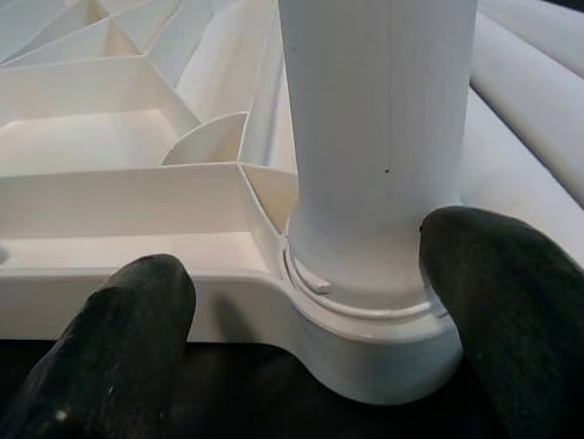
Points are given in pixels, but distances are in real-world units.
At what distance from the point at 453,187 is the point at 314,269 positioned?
0.037m

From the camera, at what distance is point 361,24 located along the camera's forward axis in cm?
7.8

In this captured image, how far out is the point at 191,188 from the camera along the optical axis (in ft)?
0.527

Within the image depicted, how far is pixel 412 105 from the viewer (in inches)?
3.42

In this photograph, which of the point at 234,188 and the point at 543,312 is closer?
the point at 543,312

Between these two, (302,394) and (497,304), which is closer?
(497,304)

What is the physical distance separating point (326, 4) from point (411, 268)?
0.058m

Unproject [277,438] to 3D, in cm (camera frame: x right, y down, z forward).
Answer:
(-0.4, 5.6, 12.7)

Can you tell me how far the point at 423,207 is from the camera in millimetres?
101

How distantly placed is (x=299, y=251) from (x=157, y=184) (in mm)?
66

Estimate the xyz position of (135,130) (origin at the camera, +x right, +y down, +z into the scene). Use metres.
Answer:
(-0.077, -0.043, 0.232)

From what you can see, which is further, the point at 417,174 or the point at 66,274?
the point at 66,274

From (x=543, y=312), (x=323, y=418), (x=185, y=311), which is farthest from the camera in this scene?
(x=323, y=418)

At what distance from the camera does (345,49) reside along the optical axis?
8.1 cm

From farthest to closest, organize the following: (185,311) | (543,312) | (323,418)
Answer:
(323,418), (185,311), (543,312)

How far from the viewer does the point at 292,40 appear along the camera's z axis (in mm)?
86

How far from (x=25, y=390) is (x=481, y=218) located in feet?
0.245

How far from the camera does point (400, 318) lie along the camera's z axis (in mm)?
110

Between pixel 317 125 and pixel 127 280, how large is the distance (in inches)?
1.77

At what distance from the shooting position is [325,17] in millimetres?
79

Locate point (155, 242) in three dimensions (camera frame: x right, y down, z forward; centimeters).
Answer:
(-4.8, 0.8, 16.9)

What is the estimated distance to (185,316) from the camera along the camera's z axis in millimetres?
93
